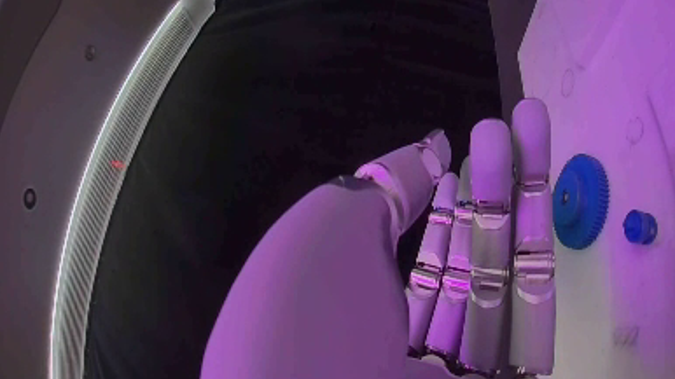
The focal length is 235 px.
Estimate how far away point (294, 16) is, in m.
0.911
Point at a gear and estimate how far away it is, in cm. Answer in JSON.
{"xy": [579, 199], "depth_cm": 12.6}
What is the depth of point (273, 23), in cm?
91.6
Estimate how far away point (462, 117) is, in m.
0.731
